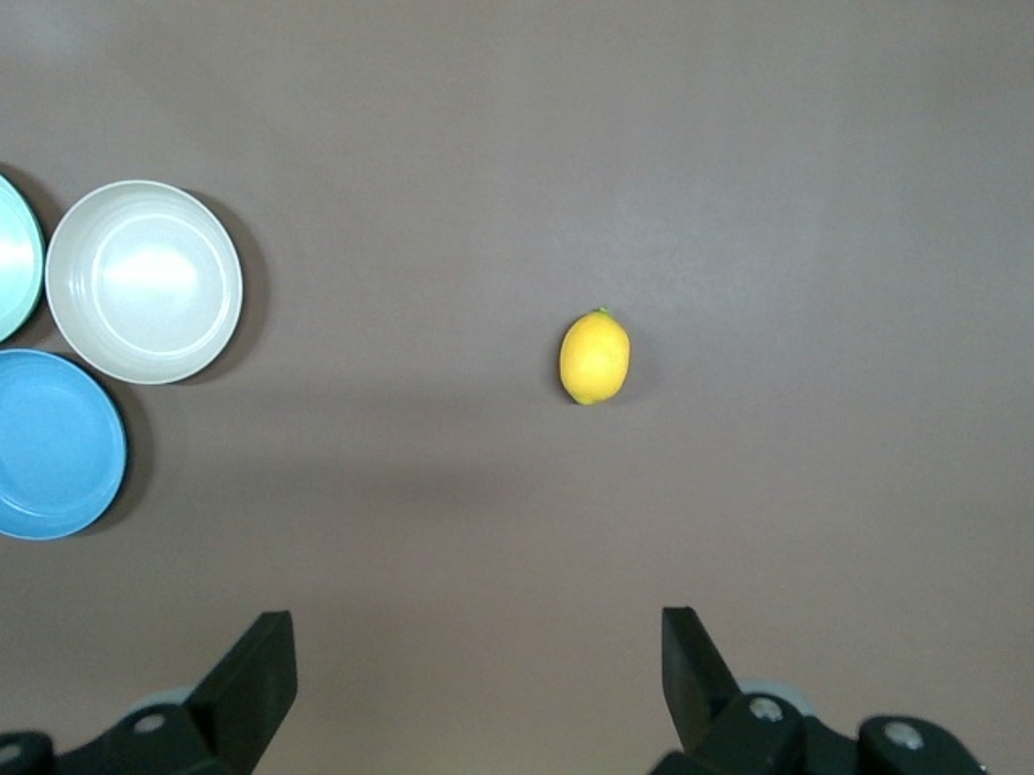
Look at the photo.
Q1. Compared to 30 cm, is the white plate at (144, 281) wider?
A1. no

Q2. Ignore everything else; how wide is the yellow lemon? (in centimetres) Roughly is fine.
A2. 6 cm

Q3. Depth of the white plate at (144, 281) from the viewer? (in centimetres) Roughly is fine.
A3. 62 cm

